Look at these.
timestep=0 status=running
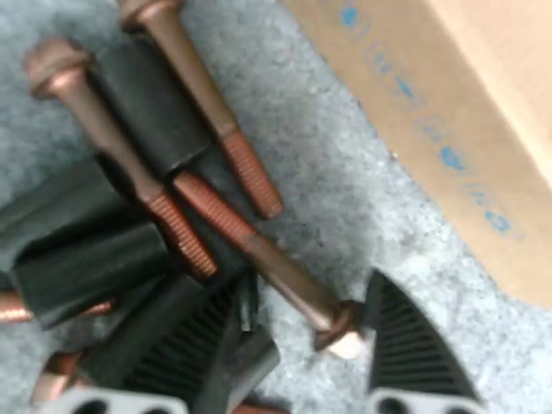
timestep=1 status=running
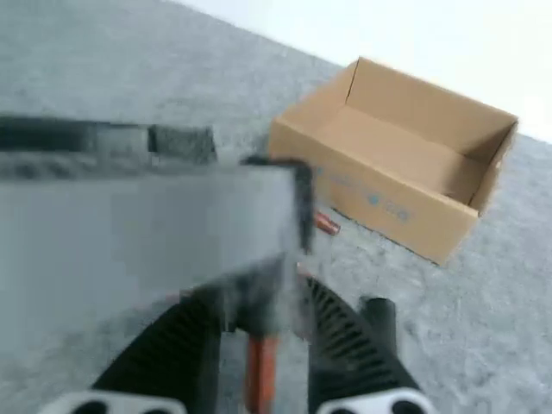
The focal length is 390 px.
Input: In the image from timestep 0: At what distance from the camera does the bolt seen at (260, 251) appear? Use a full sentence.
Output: The distance between the lens and the bolt seen at (260, 251) is 4.5 inches.
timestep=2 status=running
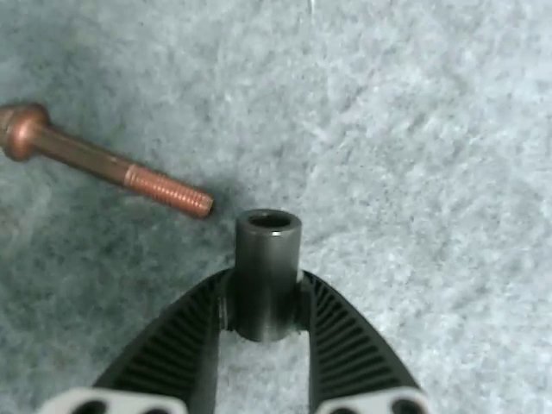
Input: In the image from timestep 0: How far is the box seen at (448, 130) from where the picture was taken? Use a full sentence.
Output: The depth at the box seen at (448, 130) is 3.7 inches.
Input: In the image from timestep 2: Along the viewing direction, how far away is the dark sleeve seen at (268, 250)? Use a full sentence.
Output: The estimated depth of the dark sleeve seen at (268, 250) from the camera is 4.0 inches.
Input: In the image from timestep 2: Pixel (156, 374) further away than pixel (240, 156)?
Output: no
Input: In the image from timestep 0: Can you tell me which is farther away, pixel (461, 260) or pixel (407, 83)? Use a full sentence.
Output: Between pixel (461, 260) and pixel (407, 83), the one lying at greater depth is pixel (461, 260).
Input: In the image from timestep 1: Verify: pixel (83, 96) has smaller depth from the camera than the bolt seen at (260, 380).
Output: no
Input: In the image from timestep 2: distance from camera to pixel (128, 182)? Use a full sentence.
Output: Pixel (128, 182) has a depth from the camera of 5.1 inches.
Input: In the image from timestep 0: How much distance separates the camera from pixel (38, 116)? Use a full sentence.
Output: Relative to the camera, pixel (38, 116) sits at a depth of 4.2 inches.
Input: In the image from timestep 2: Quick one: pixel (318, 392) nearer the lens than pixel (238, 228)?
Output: yes
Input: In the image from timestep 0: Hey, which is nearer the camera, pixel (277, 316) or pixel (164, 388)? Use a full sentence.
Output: Out of pixel (277, 316) and pixel (164, 388), closest to the camera is pixel (164, 388).
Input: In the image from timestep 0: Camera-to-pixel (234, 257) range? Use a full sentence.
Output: Pixel (234, 257) has a depth from the camera of 4.7 inches.
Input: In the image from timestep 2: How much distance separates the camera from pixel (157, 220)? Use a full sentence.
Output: The distance from the camera to pixel (157, 220) is 5.3 inches.
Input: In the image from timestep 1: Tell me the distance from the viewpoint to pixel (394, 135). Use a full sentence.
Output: The estimated depth of pixel (394, 135) from the camera is 14.6 inches.
